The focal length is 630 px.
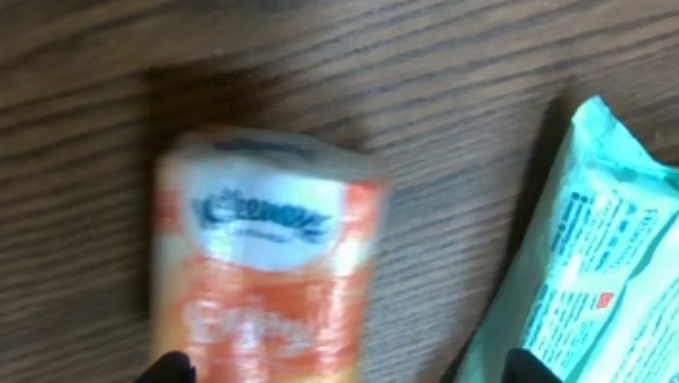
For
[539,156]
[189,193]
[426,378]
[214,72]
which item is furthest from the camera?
[426,378]

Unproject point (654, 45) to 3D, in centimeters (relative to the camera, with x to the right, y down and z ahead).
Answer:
(8.6, -4.0, 16.9)

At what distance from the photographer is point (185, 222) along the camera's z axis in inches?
5.53

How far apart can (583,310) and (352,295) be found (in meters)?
0.07

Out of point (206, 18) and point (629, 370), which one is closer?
point (206, 18)

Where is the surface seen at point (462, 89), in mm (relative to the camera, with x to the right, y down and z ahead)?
(33, -28, 168)

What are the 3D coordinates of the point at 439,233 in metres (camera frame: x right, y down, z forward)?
(0.029, 0.012, 0.185)

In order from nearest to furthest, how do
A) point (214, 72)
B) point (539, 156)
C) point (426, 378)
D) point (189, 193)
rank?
point (189, 193) → point (214, 72) → point (539, 156) → point (426, 378)

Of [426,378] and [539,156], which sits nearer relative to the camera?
[539,156]

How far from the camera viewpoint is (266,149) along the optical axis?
0.15 metres

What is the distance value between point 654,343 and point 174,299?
13.3 cm

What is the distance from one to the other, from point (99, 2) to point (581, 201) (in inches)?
5.03

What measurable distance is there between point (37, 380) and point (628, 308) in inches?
6.78

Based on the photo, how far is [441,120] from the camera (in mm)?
170

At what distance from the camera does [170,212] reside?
14.0 cm

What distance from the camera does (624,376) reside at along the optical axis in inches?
7.19

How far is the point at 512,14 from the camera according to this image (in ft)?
0.53

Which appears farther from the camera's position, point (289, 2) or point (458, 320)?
point (458, 320)

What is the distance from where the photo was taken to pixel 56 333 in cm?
18.3

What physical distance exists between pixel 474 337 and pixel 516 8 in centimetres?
10.3

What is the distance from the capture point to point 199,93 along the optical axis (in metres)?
0.16

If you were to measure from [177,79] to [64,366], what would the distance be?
9.5cm

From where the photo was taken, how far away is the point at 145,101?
0.521 ft
